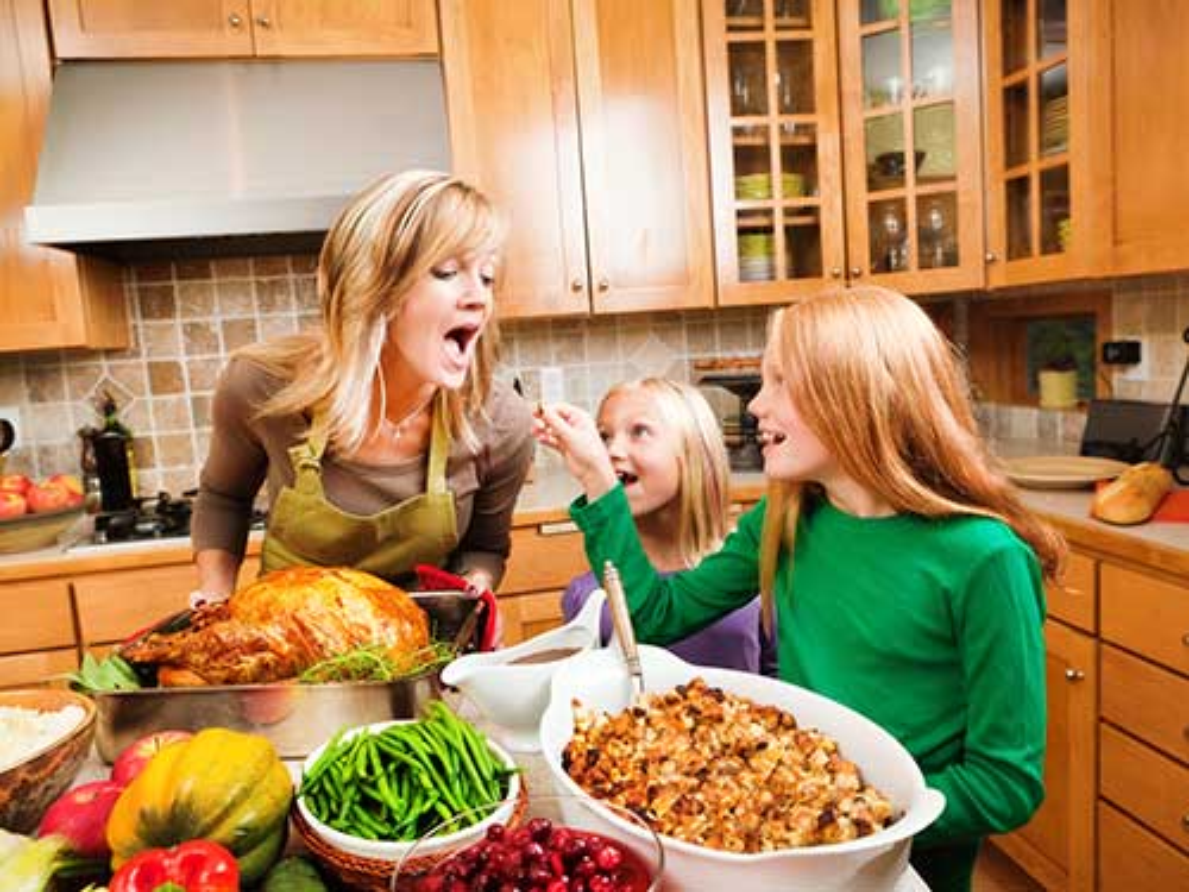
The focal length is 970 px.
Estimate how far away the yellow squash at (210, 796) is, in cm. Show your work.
Endpoints: (113, 805), (291, 805)
True size ~ 12.0 cm
Apparent size = 291 - 113 = 178 px
Depth = focal length * true size / apparent size = 970 * 12.0 / 178 = 65.4 cm
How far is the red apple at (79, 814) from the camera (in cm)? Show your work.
Endpoints: (37, 834), (121, 786)
True size ~ 6.8 cm
Apparent size = sqrt((121 - 37)**2 + (834 - 786)**2) = 97 px
Depth = focal length * true size / apparent size = 970 * 6.8 / 97 = 68.0 cm
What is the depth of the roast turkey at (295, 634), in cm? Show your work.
Endpoints: (122, 649), (429, 626)
True size ~ 29.9 cm
Apparent size = sqrt((429 - 122)**2 + (649 - 626)**2) = 308 px
Depth = focal length * true size / apparent size = 970 * 29.9 / 308 = 94.2 cm
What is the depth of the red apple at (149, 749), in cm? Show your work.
Endpoints: (112, 780), (179, 730)
True size ~ 6.5 cm
Apparent size = sqrt((179 - 112)**2 + (780 - 730)**2) = 84 px
Depth = focal length * true size / apparent size = 970 * 6.5 / 84 = 75.1 cm
